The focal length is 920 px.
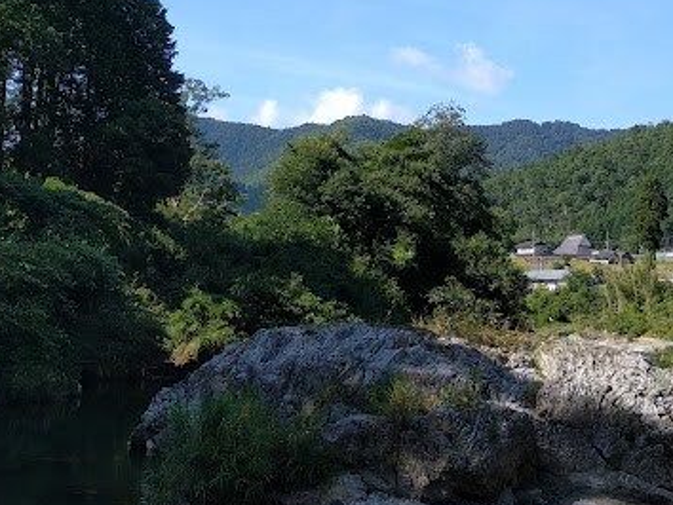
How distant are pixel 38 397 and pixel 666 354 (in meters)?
36.8

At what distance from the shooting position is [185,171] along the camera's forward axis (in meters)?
50.3

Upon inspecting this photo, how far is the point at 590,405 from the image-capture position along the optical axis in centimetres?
1958

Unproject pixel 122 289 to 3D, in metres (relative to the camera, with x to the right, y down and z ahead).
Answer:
(-7.98, 1.37, 33.69)

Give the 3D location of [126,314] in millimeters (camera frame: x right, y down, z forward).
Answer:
(-7873, 2288, 33925)

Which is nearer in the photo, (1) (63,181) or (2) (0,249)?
(2) (0,249)

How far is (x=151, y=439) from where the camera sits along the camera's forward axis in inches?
885

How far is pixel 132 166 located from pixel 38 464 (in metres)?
27.8

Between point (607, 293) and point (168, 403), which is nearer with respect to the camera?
point (168, 403)

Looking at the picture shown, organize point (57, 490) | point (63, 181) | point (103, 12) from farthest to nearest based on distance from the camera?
1. point (103, 12)
2. point (63, 181)
3. point (57, 490)

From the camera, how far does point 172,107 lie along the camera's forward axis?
165 feet

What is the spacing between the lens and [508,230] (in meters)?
50.9

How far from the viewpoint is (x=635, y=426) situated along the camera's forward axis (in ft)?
62.6

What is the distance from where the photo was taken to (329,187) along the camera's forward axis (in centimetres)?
4176

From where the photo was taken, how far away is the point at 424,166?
43.5 meters

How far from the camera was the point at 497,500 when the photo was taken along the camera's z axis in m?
17.9

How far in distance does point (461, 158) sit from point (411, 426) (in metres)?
30.4

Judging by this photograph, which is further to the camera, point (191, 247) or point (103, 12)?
point (103, 12)

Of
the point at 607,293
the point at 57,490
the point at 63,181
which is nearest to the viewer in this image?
the point at 57,490

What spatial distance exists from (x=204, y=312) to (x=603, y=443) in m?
20.1

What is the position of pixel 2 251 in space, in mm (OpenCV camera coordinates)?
(-10308, -11, 27461)

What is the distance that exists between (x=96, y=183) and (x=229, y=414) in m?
34.0

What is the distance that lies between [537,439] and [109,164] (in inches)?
1339
